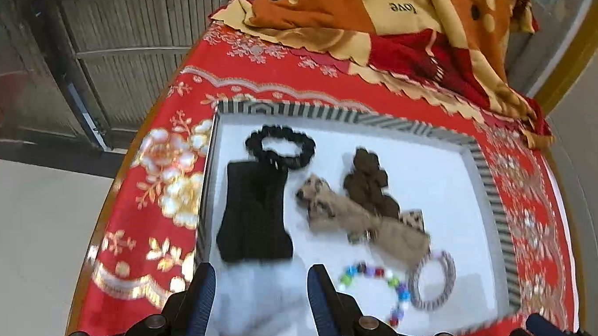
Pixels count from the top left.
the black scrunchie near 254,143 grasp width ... 0.063 m
